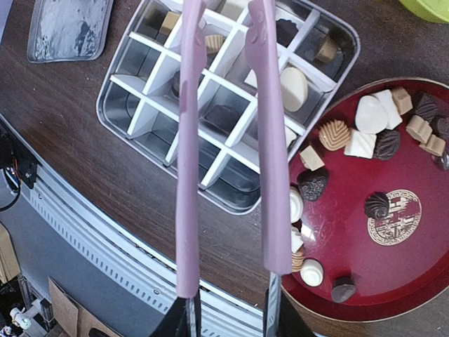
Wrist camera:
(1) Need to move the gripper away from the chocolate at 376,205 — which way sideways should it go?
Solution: left
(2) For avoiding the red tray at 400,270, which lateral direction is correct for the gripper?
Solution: left
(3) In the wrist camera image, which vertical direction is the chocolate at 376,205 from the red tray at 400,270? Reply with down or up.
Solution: up
